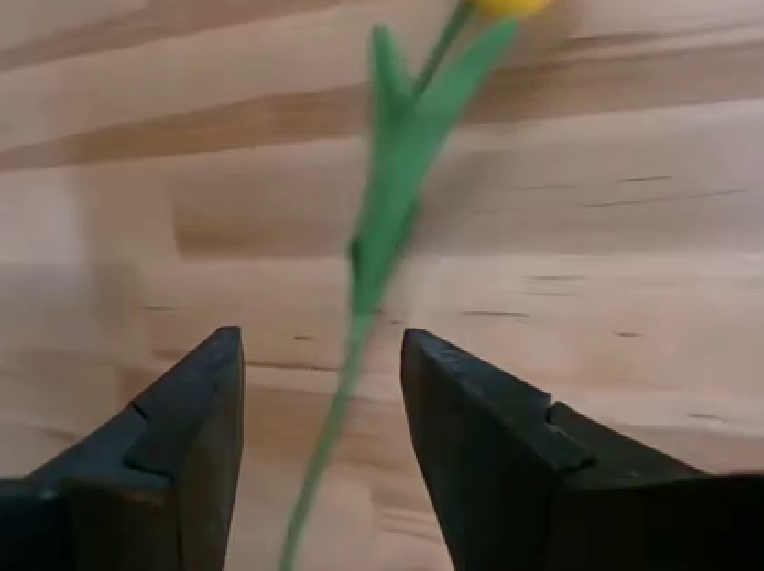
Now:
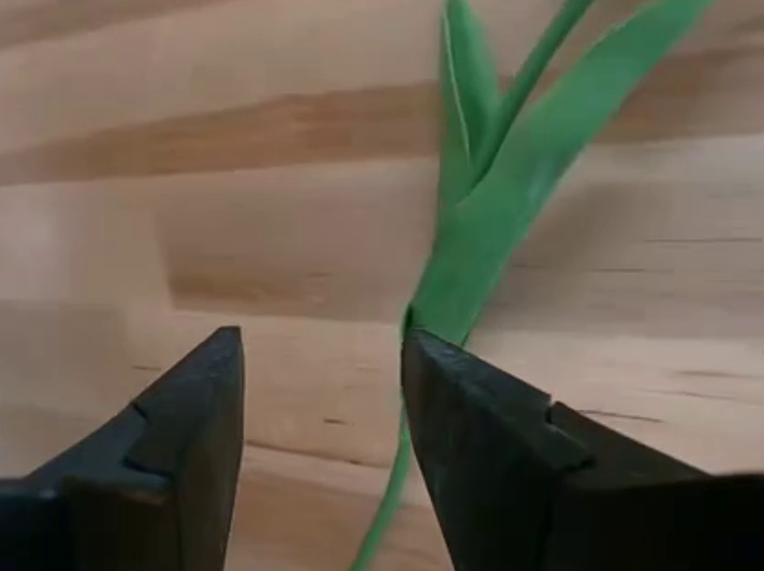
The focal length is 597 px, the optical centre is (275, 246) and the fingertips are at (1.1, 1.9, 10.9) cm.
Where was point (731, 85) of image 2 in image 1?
[555, 85]
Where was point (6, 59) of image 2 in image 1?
[48, 69]
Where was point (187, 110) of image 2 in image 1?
[190, 106]
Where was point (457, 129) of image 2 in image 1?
[381, 116]
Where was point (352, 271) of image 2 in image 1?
[312, 220]
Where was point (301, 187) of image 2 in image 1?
[273, 160]
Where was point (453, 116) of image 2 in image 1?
[379, 107]
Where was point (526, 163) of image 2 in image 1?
[427, 137]
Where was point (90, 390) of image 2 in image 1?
[109, 334]
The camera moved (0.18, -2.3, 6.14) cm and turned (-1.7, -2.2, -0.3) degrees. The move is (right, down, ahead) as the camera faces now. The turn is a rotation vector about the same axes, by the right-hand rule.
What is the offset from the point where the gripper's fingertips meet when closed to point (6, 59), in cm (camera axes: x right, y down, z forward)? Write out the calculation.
Same point in image 1: (48, 69)
Lens distortion: small
With the camera's turn undone = (48, 69) rotated by (1.7, 2.2, 0.3) degrees = (73, 51)
Parallax in x = 73 − 6 = 67 px
Pixels from centre = 73 − 275 = -202 px
Depth = (focal length × move right − pixels from centre × move ahead) / parallax = (597 × 0.18 − (-202) × 6.14) / 67 = (107.46 − (-1240.28)) / 67 = 1347.74 / 67 = 20.1 cm
Right of the camera ≈ -9.2 cm
Down from the camera ≈ -6.4 cm
From the fingertips = (right, down, depth) − fingertips = (-9.2, -6.4, 20.1) − (1.1, 1.9, 10.9) = (-10.3, -8.3, 9.2) cm
Between the fingers? no
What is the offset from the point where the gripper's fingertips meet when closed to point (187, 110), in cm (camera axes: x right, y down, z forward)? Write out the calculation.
Same point in image 1: (190, 106)
Lens distortion: small
With the camera's turn undone = (190, 106) rotated by (1.7, 2.2, 0.3) degrees = (214, 87)
Parallax in x = 214 − 187 = 27 px
Pixels from centre = 214 − 275 = -61 px
Depth = (focal length × move right − pixels from centre × move ahead) / parallax = (597 × 0.18 − (-61) × 6.14) / 27 = (107.46 − (-374.54)) / 27 = 482 / 27 = 17.9 cm
Right of the camera = (x − centre x) × depth / focal length = (187 − 275) × 17.9 / 597 = -2.6 cm
Down from the camera = (y − centre y) × depth / focal length = (110 − 246) × 17.9 / 597 = -4.1 cm
From the fingertips = (right, down, depth) − fingertips = (-2.6, -4.1, 17.9) − (1.1, 1.9, 10.9) = (-3.7, -6.0, 7.0) cm
Between the fingers? no
